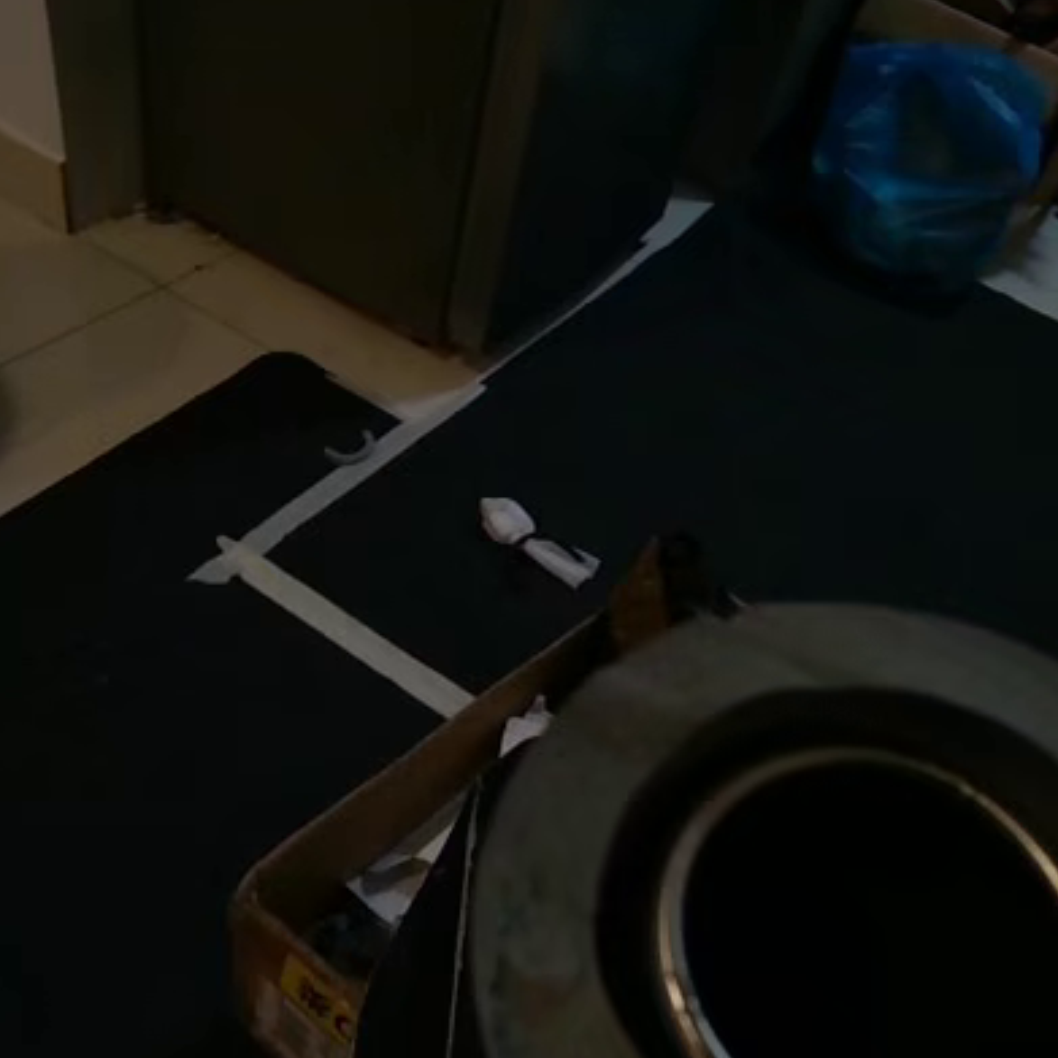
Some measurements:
Judging by the image, how wide do you think the blue bag located at [970, 117] is? No need to be exact. Tell me briefly. The real-world width of the blue bag located at [970, 117] is close to 0.3 m.
Guess how far the blue bag located at [970, 117] is from the lens. No need to be exact. Tell me briefly. The distance between the lens and the blue bag located at [970, 117] is 1.4 m.
